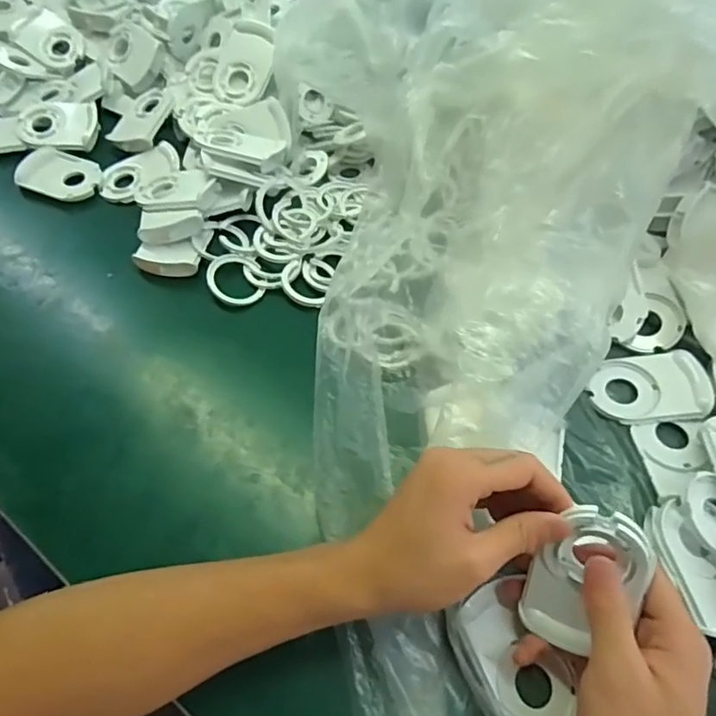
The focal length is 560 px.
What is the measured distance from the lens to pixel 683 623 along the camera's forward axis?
0.29 meters

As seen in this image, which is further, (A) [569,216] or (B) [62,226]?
(B) [62,226]

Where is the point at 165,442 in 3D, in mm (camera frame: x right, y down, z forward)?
(-144, 63, 407)

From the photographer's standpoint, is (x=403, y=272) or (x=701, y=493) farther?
(x=403, y=272)

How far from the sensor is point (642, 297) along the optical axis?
0.47m

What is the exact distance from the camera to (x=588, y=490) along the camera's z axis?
403 mm

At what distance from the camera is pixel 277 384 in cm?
44.3

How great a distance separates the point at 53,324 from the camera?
46.9 cm

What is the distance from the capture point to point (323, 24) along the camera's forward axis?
1.844ft

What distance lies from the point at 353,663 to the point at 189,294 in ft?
1.08

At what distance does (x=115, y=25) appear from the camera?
2.140 ft

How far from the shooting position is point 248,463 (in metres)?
0.40

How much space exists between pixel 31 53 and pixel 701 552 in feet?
2.67

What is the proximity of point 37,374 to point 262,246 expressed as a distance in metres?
0.22

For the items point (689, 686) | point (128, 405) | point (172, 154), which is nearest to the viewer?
point (689, 686)

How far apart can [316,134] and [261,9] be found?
0.526 feet

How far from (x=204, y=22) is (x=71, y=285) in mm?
357

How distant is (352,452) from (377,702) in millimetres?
148

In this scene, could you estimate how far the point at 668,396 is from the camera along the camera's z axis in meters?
0.44

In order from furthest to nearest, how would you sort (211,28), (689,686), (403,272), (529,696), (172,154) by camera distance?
1. (211,28)
2. (172,154)
3. (403,272)
4. (529,696)
5. (689,686)

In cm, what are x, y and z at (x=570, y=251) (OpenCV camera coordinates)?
(14.5, -7.3, 39.8)

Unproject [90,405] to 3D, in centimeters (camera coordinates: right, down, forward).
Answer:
(-20.7, 3.7, 41.9)

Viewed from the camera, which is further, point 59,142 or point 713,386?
point 59,142
